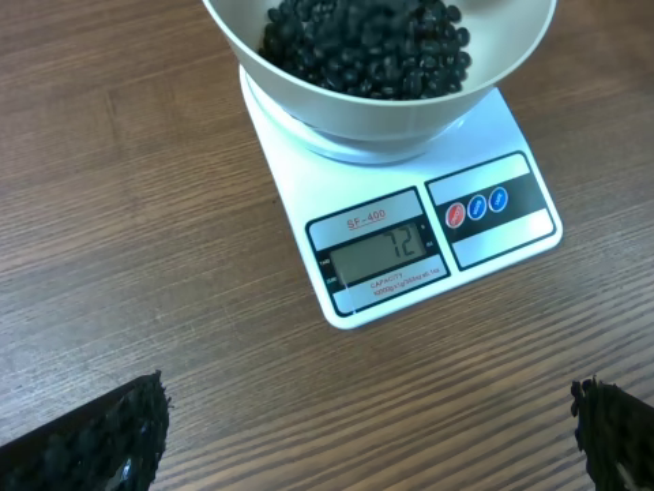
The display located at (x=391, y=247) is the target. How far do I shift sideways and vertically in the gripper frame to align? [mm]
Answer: The sideways and vertical offset from the gripper's axis to the display located at (x=391, y=247) is 5mm to the right and 37mm down.
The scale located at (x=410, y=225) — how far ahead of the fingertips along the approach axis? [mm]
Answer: 160mm.
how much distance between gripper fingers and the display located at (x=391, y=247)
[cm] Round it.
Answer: Distance is 16cm.
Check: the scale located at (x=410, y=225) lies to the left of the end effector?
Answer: Nope.
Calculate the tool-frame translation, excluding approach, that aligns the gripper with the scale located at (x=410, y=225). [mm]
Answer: To line the gripper up with the scale located at (x=410, y=225) in its own frame, it should move 16mm to the right and 28mm down.
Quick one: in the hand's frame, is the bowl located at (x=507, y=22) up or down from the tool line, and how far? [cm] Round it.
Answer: The TCP, moving up or down in the tool frame to center on the bowl located at (x=507, y=22), needs to go 8cm up.
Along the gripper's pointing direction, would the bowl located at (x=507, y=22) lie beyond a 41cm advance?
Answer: Nope.
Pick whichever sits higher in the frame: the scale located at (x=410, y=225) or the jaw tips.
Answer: The scale located at (x=410, y=225) is higher in the frame.
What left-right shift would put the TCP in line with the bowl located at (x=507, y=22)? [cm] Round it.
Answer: 7cm to the right to line up with the bowl located at (x=507, y=22).
